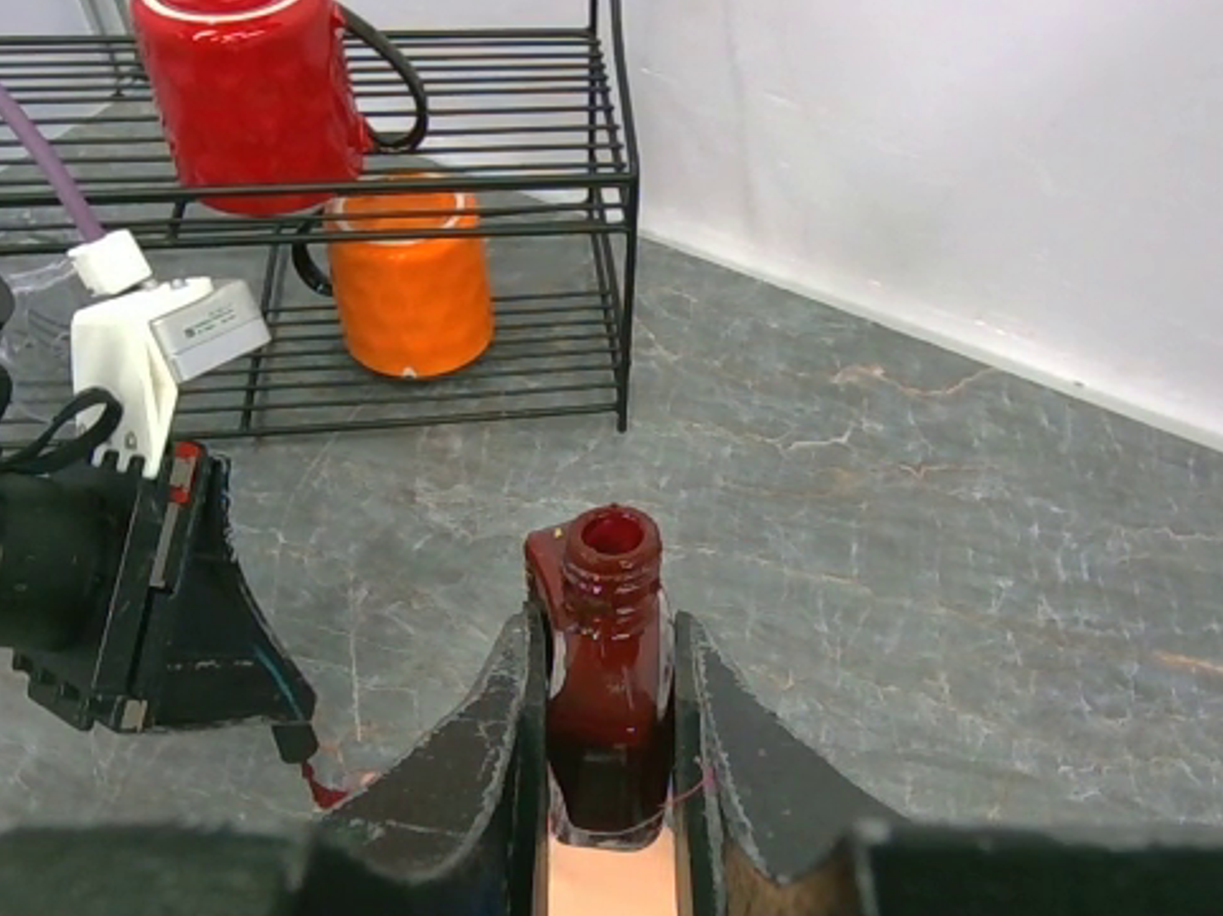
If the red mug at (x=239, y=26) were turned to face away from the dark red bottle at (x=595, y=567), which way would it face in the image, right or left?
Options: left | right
left

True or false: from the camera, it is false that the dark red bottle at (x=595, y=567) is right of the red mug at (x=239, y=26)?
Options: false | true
false

